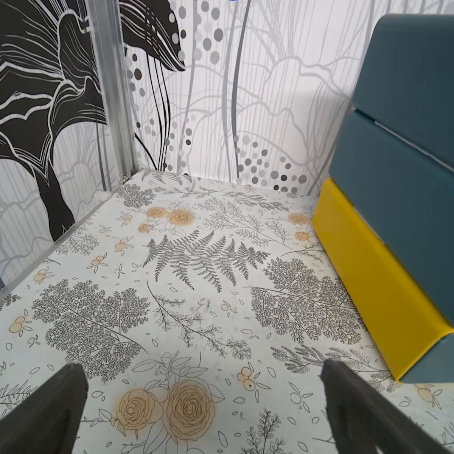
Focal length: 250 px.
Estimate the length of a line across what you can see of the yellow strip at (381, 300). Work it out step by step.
Real span ≈ 19.0 cm
Edges: (313, 217), (425, 353)
Apparent span = √((425 − 313)² + (353 − 217)²) = 176 px
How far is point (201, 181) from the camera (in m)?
0.450
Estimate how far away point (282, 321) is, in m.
0.251
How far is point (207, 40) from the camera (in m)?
0.397
